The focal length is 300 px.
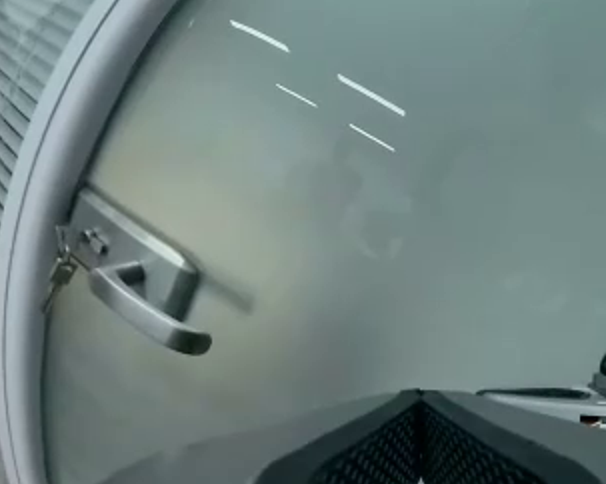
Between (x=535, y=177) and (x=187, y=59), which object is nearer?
(x=535, y=177)

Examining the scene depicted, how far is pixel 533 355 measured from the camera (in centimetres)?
22.1

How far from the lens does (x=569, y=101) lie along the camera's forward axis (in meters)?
0.196

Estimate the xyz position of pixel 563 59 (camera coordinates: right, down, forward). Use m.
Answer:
(0.237, -0.190, 0.193)

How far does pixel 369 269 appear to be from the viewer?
0.254 metres

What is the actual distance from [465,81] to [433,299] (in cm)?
20.1

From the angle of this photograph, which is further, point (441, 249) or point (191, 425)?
point (191, 425)

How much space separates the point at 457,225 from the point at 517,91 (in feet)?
0.468

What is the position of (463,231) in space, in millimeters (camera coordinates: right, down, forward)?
(134, -10, 232)

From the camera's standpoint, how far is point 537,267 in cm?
21.6

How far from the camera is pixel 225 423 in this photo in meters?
0.300

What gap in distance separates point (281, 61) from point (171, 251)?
198mm

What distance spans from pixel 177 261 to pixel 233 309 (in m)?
0.068

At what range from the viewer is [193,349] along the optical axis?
0.239 meters

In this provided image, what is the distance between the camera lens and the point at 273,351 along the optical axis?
28.0 cm

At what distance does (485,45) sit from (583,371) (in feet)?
1.164

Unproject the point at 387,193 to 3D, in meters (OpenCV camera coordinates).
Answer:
(0.069, -0.042, 0.246)

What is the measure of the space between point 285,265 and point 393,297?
0.320 ft

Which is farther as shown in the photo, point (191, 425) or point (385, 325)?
point (191, 425)

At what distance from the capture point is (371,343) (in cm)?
25.8

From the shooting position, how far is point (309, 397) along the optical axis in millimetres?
276
